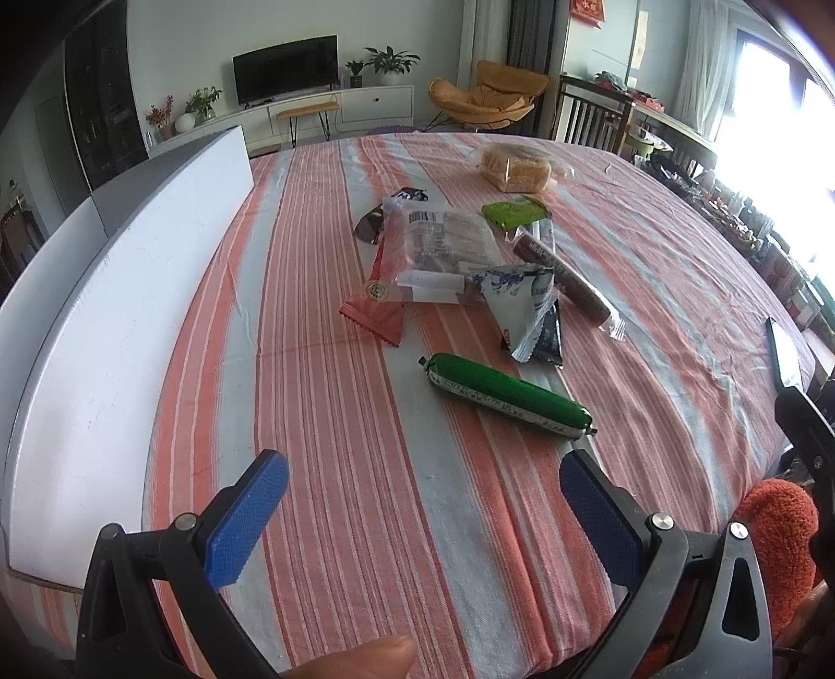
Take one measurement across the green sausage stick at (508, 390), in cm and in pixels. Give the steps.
Physical size ≈ 2.1 cm
Endpoints: (500, 413), (514, 377)
Apparent size = √((514 − 500)² + (413 − 377)²) = 39 px
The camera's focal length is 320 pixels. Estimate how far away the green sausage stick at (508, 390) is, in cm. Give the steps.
Depth = focal length × physical size / apparent size = 320 × 2.1 / 39 = 17.2 cm
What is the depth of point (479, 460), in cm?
16.5
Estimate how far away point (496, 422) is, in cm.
17.9
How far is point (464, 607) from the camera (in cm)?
11.8
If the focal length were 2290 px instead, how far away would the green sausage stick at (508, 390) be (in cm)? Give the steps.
Depth = focal length × physical size / apparent size = 2290 × 2.1 / 39 = 123.3 cm
